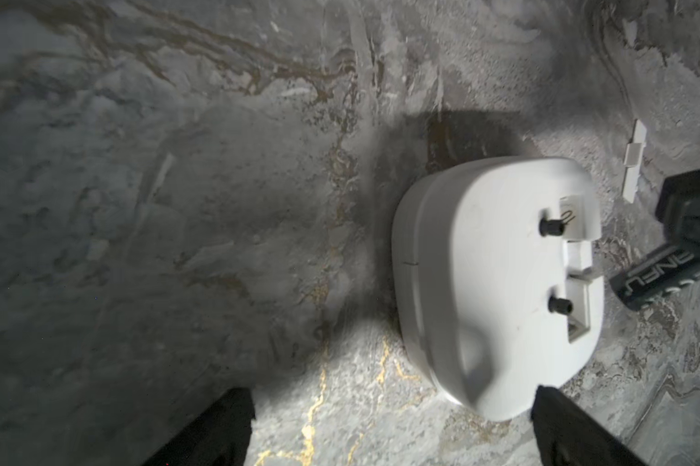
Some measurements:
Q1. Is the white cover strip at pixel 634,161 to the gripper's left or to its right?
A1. Right.

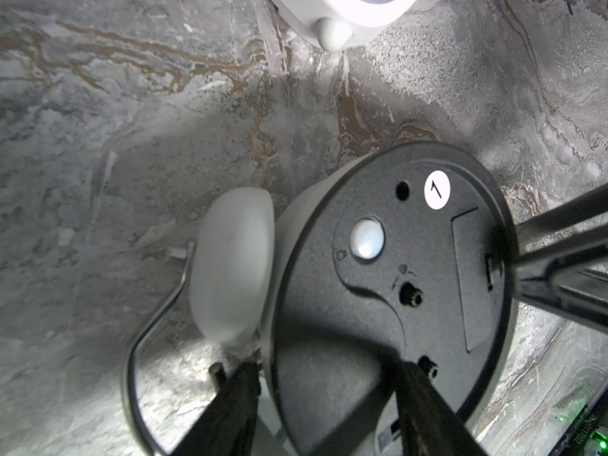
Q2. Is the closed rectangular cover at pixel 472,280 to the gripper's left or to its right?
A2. Right.

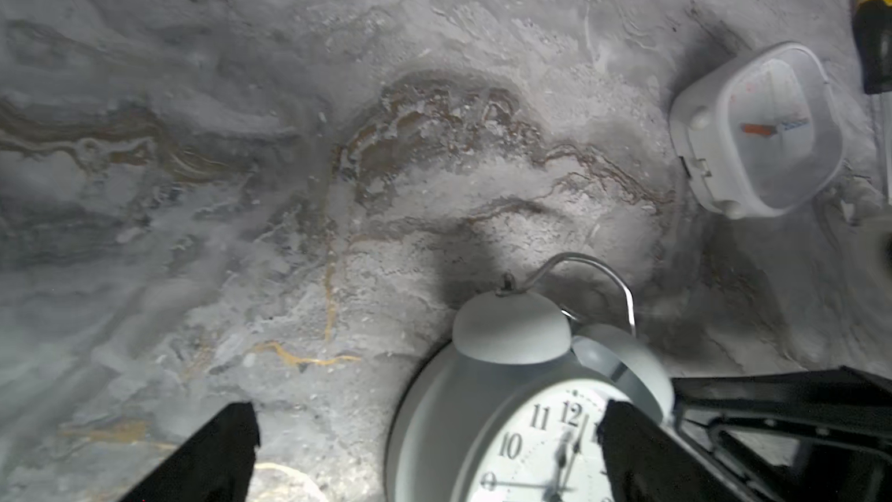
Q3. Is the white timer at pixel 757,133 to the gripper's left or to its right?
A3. Right.

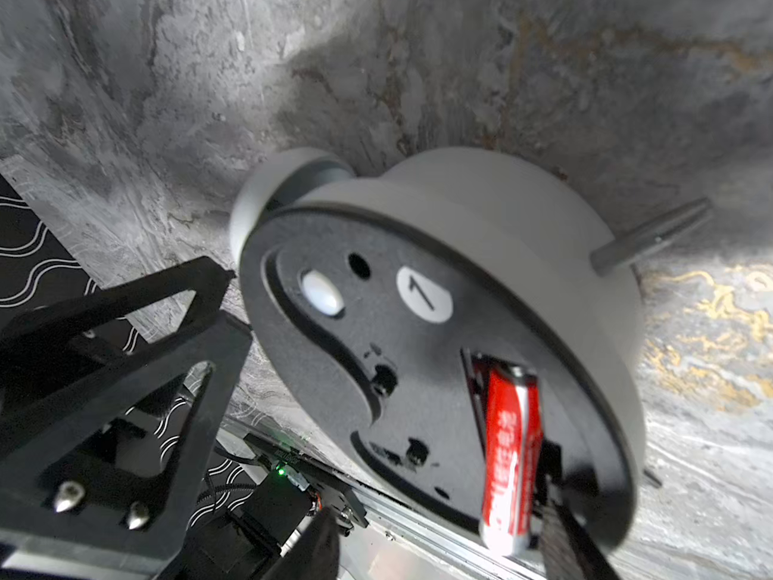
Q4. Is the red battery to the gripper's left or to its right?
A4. Right.

